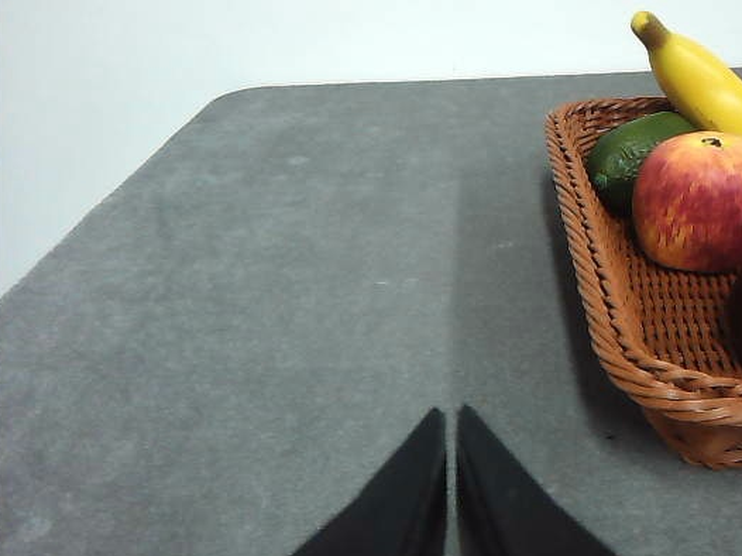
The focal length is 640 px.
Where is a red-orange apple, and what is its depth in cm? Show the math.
Pixel: (706, 185)
Endpoints: (703, 131), (703, 271)
Size in the image = 271 - 131 = 140 px
Physical size: about 7.2 cm
Depth = focal length * physical size / size in the image = 640 * 7.2 / 140 = 32.9 cm
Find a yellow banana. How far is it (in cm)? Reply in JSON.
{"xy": [697, 81], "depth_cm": 38.5}
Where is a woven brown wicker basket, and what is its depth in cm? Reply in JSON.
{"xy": [653, 316], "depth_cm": 31.6}
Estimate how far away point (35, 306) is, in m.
0.367
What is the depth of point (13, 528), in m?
0.242
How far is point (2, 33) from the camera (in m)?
0.690
